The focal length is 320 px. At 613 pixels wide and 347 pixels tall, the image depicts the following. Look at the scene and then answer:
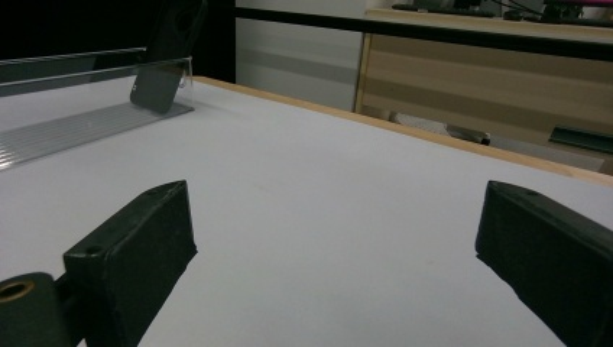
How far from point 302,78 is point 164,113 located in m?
1.29

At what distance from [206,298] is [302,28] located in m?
1.54

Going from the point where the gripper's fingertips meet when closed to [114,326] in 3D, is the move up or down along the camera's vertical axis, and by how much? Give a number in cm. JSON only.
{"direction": "down", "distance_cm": 2.3}

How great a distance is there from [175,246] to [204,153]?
0.27 metres

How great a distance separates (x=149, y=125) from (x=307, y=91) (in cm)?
131.1

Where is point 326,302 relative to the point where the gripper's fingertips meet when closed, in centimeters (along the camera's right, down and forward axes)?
(0.3, 6.9, 6.9)

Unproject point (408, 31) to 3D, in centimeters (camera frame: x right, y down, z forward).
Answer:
(33.3, -46.1, 101.5)

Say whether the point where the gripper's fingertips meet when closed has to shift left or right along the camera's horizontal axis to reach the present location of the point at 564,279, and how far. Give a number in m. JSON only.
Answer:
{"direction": "right", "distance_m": 0.048}

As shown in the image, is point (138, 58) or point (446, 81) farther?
point (446, 81)

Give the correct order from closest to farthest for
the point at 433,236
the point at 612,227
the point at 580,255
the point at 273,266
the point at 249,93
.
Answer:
the point at 580,255, the point at 273,266, the point at 433,236, the point at 612,227, the point at 249,93

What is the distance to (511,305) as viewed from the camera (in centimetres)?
18.7

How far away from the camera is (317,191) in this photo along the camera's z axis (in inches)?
11.22

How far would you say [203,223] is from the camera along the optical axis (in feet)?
0.78

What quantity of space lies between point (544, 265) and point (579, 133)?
4.702 feet

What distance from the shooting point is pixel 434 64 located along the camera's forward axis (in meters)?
1.30

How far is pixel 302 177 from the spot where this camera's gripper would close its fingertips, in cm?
19.4

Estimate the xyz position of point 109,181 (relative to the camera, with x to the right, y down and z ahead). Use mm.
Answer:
(-176, 7, 280)

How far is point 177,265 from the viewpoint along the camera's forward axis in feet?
0.27

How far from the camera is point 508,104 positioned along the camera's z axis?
1223 millimetres

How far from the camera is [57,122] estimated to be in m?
0.31

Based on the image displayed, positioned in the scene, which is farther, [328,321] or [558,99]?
[558,99]

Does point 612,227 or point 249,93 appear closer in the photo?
point 612,227

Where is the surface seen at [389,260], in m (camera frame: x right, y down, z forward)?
(0.057, 0.060, 0.214)

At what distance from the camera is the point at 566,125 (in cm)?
115.0

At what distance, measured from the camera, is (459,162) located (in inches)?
13.87

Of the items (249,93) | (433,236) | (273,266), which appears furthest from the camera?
(249,93)

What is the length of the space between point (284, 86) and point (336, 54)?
1.156 feet
